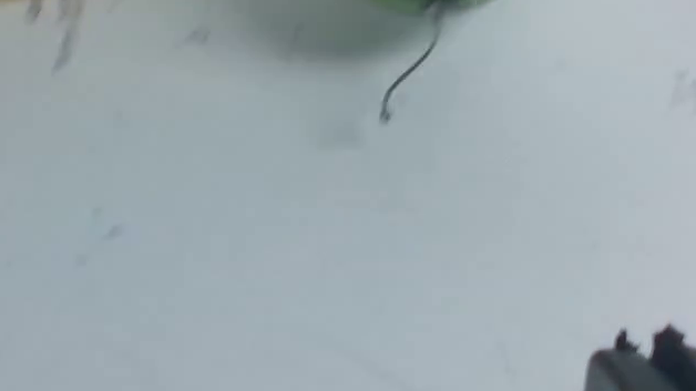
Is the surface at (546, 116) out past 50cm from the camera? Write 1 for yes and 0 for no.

0

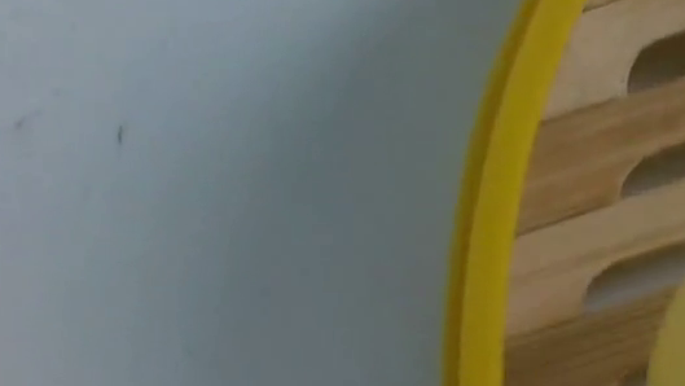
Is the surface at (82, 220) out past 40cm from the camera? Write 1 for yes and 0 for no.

0

